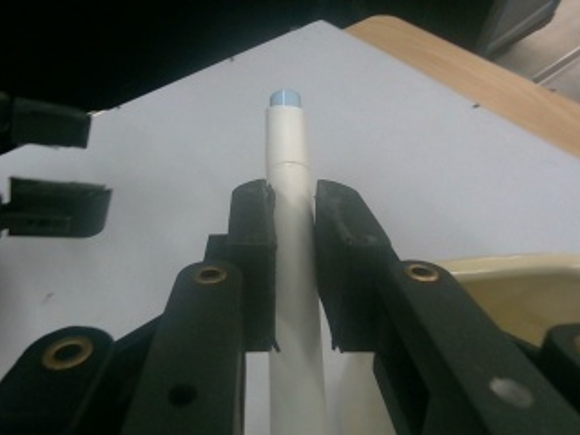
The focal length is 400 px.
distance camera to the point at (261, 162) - 31.0 cm.
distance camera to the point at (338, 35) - 42.9 cm.
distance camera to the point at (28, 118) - 20.8 cm.
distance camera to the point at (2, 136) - 21.5 cm.
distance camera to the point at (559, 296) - 13.6 cm.
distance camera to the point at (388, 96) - 36.3 cm.
